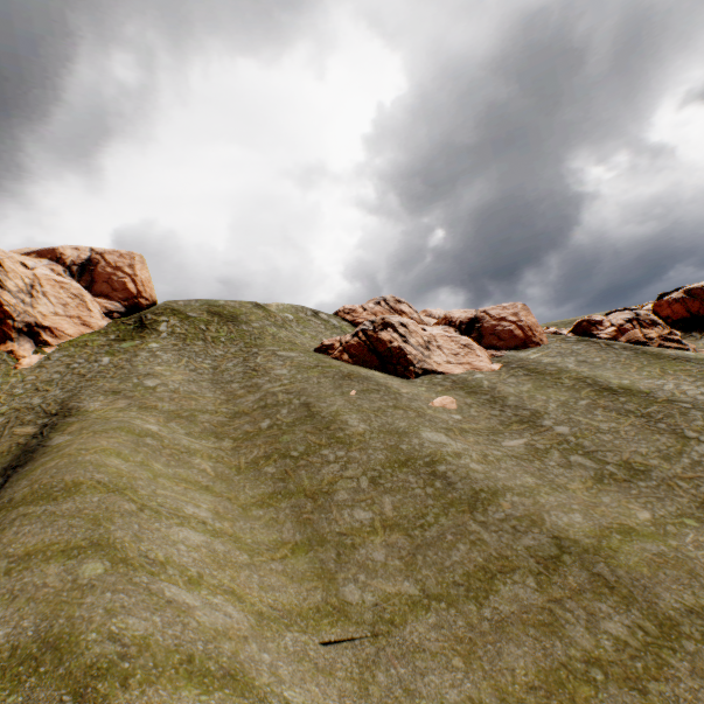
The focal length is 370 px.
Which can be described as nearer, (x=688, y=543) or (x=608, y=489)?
(x=688, y=543)

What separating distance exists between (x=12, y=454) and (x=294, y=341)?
27319 mm

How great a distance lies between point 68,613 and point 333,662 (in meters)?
6.74

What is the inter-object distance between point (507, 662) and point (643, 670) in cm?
380

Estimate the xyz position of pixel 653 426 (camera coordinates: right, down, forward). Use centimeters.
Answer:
(1829, 456, 2223)

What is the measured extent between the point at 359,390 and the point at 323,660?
774 inches

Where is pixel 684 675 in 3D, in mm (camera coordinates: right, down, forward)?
(9319, 9063, 10172)

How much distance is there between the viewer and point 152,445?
18515 millimetres

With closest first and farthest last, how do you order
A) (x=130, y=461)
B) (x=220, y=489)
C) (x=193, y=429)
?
(x=130, y=461)
(x=220, y=489)
(x=193, y=429)

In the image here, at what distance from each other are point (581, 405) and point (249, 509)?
75.1 feet

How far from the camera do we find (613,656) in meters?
10.7

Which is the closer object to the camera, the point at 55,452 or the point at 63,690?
the point at 63,690

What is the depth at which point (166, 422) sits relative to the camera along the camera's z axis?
23573 mm

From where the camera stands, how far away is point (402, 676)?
1013cm

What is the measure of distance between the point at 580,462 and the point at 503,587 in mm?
10606

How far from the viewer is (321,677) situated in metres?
9.78

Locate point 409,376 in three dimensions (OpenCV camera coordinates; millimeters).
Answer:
(5349, 2329, 34561)

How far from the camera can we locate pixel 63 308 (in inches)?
1572

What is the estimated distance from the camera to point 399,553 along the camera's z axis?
1430 centimetres

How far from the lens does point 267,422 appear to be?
24.6 metres

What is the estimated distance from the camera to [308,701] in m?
8.93

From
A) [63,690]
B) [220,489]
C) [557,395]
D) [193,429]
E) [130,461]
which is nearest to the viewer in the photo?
[63,690]
